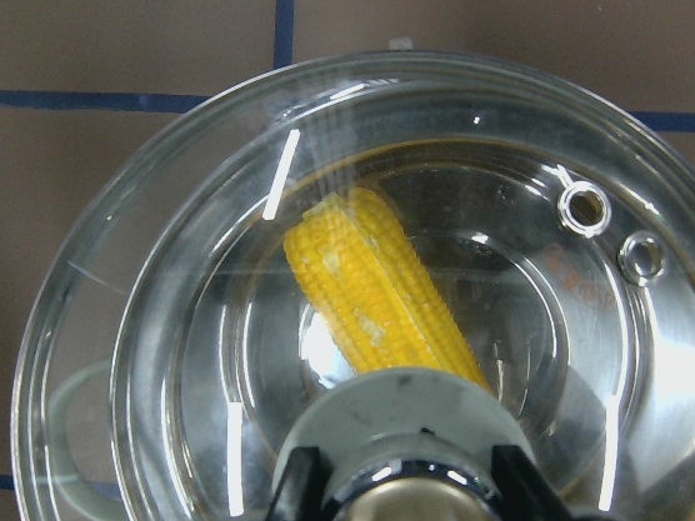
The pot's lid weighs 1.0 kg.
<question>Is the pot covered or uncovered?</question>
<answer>The pot is covered.</answer>
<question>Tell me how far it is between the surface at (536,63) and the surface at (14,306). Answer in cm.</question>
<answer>33.2 cm</answer>
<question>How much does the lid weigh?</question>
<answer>1.0 kg</answer>
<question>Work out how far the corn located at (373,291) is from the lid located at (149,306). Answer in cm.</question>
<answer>8.7 cm</answer>
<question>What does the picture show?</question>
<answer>A yellow ear of corn lies inside a shiny metal pot seen through a clear lid, on a brown surface with dark blue lines.</answer>
